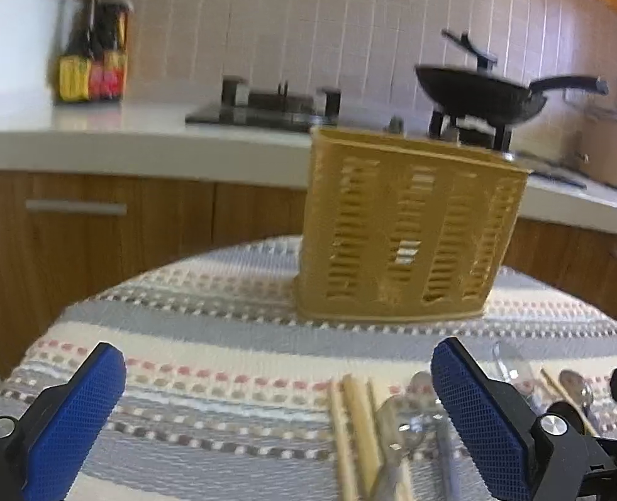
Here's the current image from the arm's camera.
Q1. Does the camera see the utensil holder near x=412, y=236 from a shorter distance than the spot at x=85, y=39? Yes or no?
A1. Yes.

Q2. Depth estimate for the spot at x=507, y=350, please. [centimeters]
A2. 30.3 centimeters.

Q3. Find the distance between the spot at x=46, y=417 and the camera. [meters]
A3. 0.065 meters.

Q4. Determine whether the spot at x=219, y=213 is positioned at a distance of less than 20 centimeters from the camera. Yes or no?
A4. No.

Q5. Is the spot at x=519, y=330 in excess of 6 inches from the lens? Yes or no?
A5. Yes.

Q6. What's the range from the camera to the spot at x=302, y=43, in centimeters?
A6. 89.7 centimeters.

